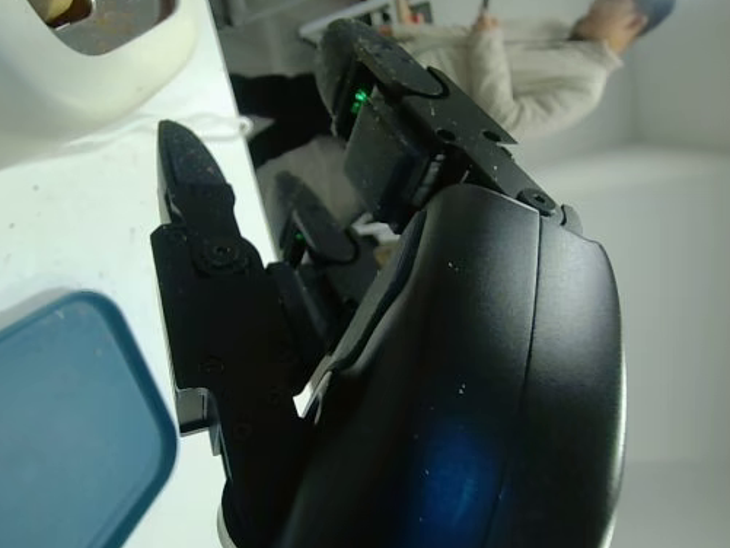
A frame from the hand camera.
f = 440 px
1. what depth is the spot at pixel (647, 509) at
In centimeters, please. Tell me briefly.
Measured from the camera, the spot at pixel (647, 509) is 317.6 cm away.
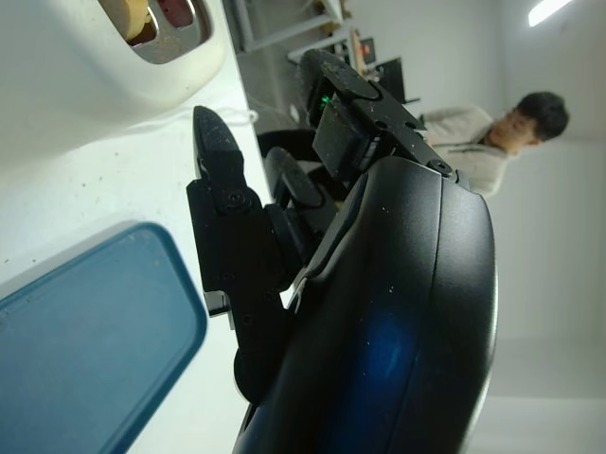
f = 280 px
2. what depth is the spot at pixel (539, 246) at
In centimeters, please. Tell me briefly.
Measured from the camera, the spot at pixel (539, 246) is 296.5 cm away.
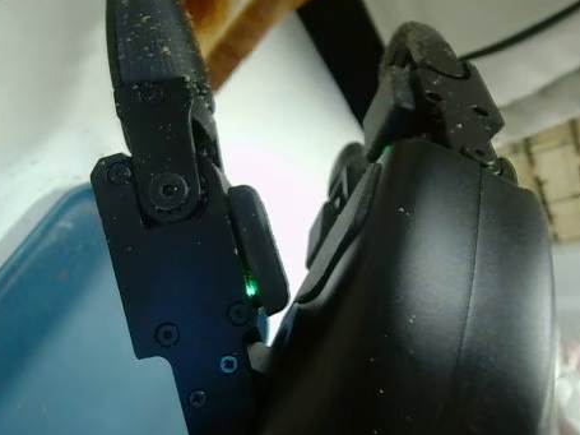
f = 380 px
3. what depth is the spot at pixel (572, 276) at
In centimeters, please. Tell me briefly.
Measured from the camera, the spot at pixel (572, 276) is 359.0 cm away.
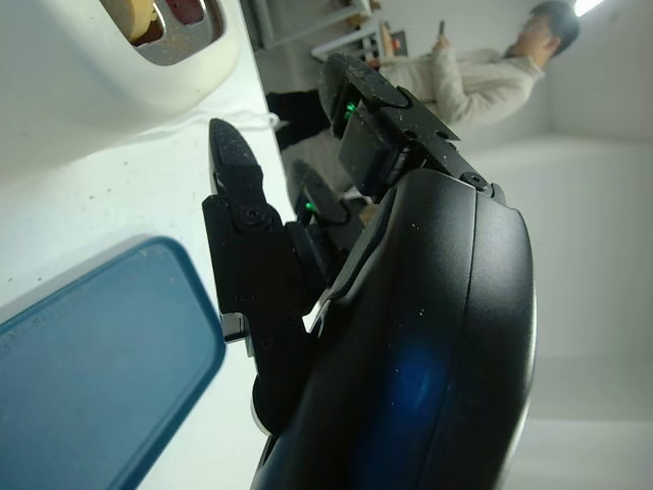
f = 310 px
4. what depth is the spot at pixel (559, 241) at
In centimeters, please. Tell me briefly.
Measured from the camera, the spot at pixel (559, 241) is 297.4 cm away.
